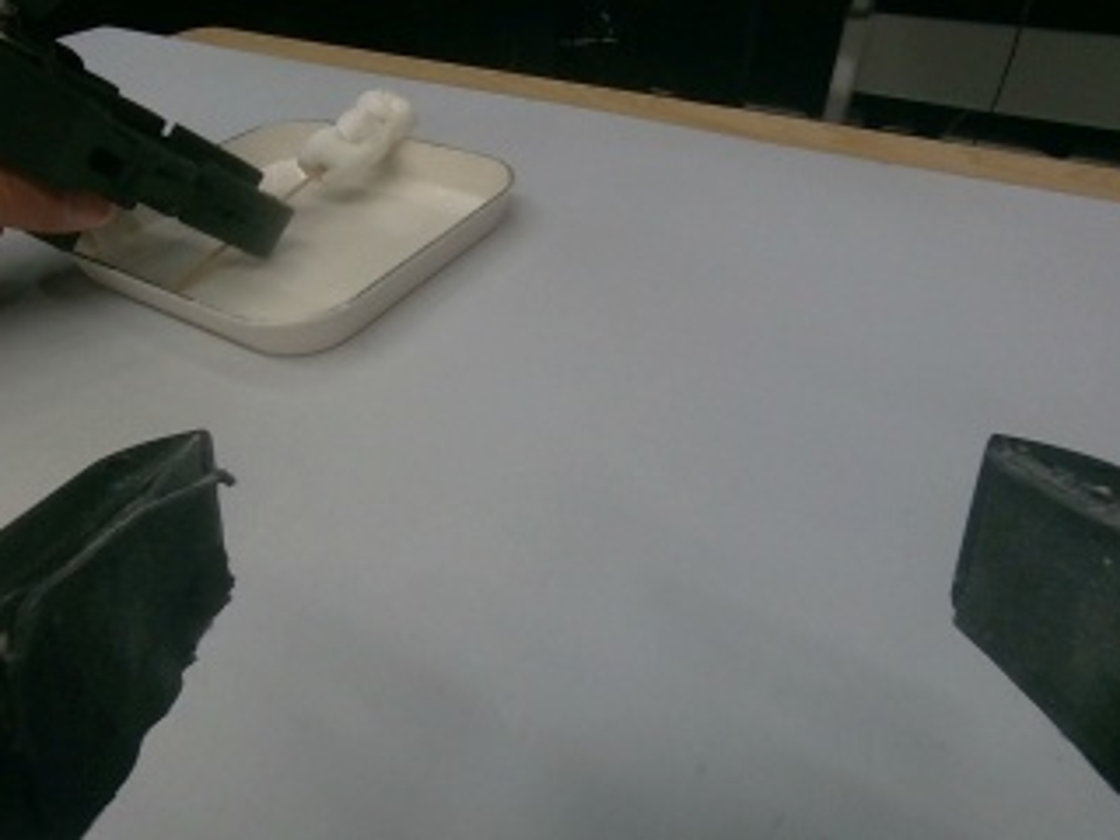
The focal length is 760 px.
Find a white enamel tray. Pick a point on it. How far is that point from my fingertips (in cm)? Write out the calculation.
Where the fingertips would meet: at (569, 463), depth ≈ 11.2 cm
White enamel tray: at (379, 229), depth ≈ 32.8 cm
Forward = object depth - fingertip depth = 32.8 - 11.2 = 21.6 cm
Right of the fingertips ≈ -6.5 cm
Down from the fingertips ≈ -8.8 cm
Straight-line distance = sqrt(forward^2 + right^2 + down^2) = sqrt(21.6^2 + (-6.5)^2 + (-8.8)^2) = 24.2 cm
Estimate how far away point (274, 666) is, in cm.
17.3
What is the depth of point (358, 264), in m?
0.306
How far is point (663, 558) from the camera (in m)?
0.192
